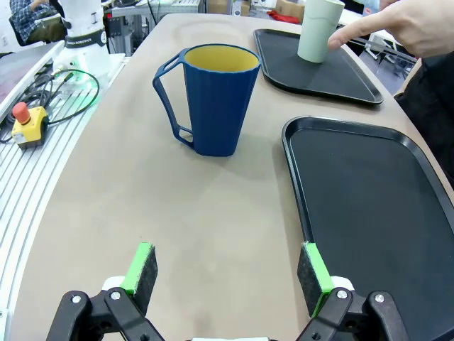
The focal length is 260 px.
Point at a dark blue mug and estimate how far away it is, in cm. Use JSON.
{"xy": [216, 100], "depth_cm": 23.8}
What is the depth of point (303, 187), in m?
0.286
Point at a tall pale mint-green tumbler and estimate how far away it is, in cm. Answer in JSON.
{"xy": [320, 29], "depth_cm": 46.9}
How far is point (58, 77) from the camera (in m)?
0.585
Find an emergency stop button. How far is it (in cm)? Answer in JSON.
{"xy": [26, 118], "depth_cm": 43.2}
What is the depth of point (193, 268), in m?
0.217
